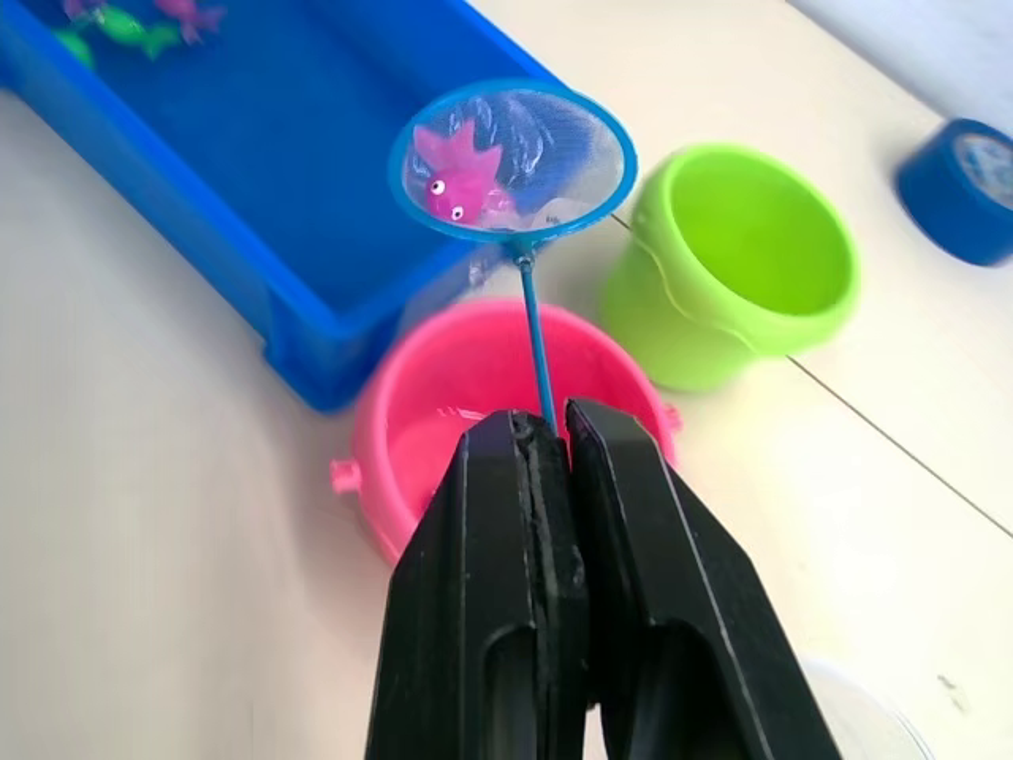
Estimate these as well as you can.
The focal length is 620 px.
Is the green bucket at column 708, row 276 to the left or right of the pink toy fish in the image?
right
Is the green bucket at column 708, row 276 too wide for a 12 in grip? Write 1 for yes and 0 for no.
0
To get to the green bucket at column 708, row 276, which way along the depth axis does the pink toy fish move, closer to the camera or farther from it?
farther
